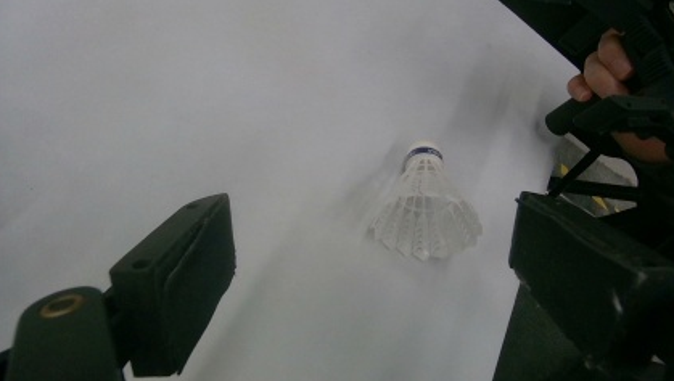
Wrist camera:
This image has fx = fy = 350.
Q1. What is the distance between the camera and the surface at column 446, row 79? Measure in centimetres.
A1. about 31.0cm

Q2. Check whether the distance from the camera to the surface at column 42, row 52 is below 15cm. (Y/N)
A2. N

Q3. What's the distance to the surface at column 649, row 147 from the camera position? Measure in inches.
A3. about 10.7in

